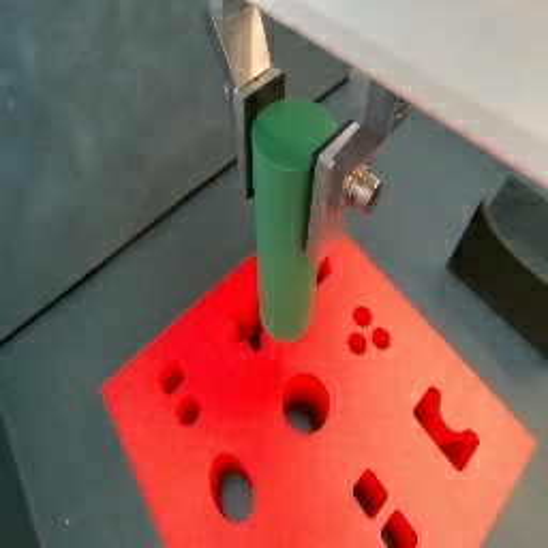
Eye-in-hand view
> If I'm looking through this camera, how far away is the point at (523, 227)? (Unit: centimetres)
36.3 centimetres.
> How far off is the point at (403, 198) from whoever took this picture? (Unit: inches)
16.0 inches.
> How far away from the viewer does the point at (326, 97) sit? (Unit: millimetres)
501 millimetres.
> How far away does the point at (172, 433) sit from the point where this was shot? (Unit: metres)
0.242 metres.
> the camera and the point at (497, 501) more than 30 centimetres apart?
Nope.
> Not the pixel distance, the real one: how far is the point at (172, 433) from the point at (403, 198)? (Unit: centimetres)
32.6 centimetres.
